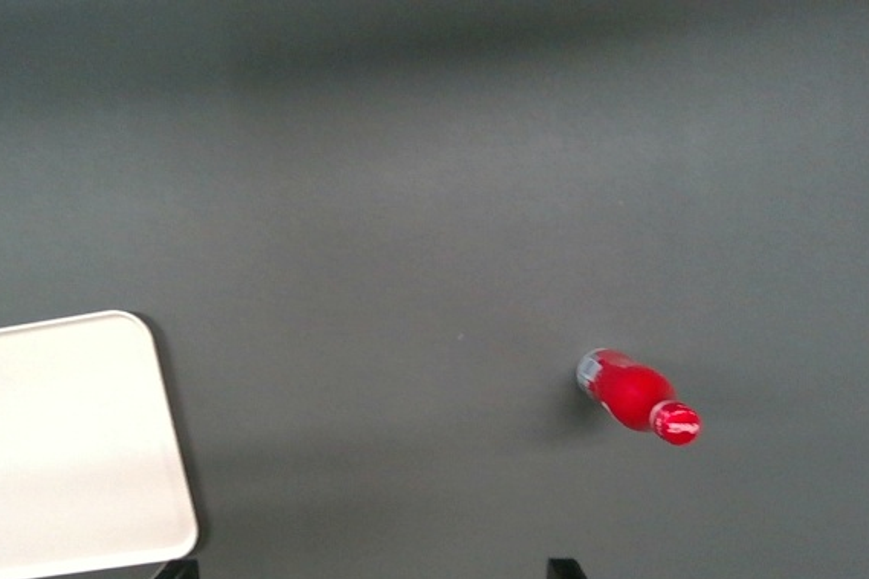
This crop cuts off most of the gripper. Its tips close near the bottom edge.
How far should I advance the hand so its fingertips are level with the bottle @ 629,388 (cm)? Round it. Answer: 30 cm
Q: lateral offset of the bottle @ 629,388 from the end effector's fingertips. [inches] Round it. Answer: right 7 in
